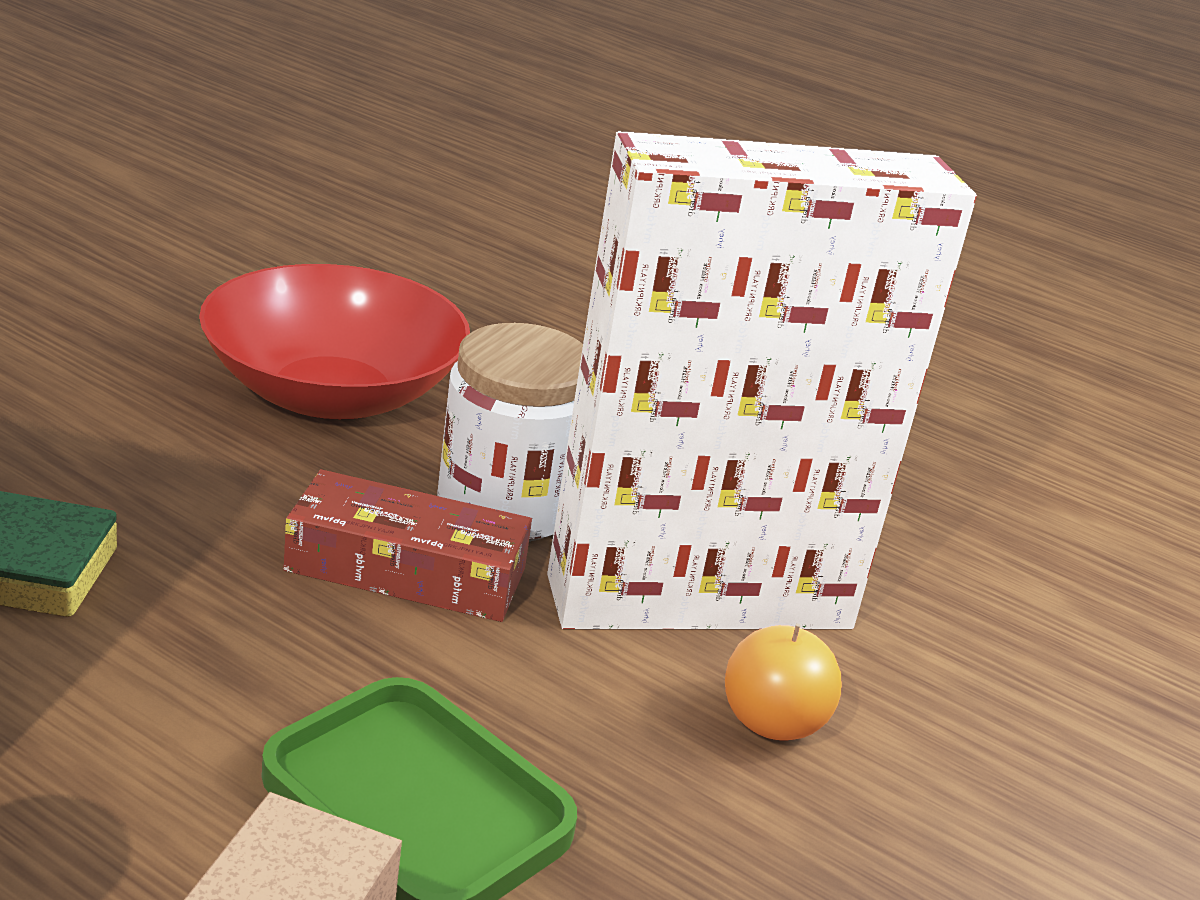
camera to the tray @ (425, 789) distance pls
(in inches) No need to be exact. Say it as you would aloud. Answer: thirty inches
is the bowl @ (333, 337) further away than 30 inches from cam Answer: yes
depth from camera for the box @ (748, 380)
(in inches) No need to be exact. Say it as you would aloud. Answer: thirty-two inches
